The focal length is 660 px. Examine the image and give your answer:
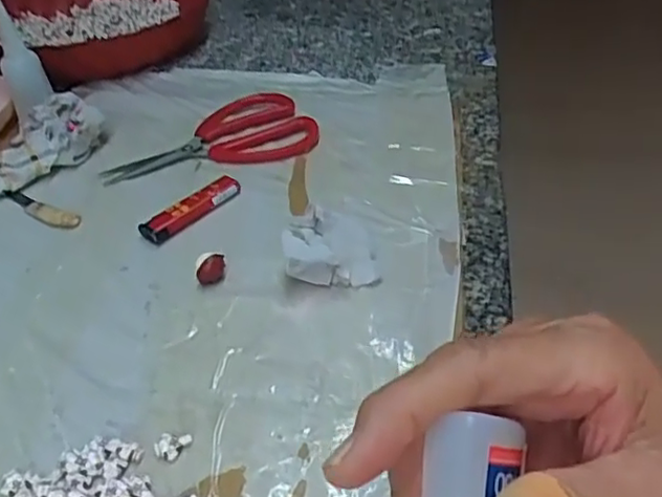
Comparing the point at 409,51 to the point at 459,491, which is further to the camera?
the point at 409,51

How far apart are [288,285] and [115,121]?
284mm

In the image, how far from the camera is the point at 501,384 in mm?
169

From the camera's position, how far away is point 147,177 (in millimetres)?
503

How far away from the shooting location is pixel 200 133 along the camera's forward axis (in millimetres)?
539

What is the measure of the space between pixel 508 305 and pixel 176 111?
1.147ft

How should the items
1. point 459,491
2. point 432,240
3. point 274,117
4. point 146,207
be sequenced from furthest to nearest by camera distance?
point 274,117 → point 146,207 → point 432,240 → point 459,491

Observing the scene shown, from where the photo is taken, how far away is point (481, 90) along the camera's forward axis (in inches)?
23.77

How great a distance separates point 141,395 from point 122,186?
0.203 metres

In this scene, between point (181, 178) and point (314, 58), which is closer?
point (181, 178)

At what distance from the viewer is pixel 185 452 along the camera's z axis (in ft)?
1.026

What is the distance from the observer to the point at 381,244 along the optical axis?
41.6 centimetres

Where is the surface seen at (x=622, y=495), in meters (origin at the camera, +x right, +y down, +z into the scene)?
(0.075, 0.064, 0.171)

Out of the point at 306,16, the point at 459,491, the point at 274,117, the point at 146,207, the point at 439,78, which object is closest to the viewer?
the point at 459,491

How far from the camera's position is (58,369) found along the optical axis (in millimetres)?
362

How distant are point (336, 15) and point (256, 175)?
0.369m

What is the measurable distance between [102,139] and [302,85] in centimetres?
19.0

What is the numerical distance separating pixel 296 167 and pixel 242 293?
0.135m

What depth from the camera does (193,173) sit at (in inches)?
19.99

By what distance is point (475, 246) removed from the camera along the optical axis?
1.420 feet

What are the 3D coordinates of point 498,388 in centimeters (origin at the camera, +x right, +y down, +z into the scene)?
(4.3, 3.6, 16.8)

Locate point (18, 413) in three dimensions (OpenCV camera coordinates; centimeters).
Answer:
(-16.0, 8.5, 34.0)

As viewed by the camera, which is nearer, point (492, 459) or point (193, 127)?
point (492, 459)
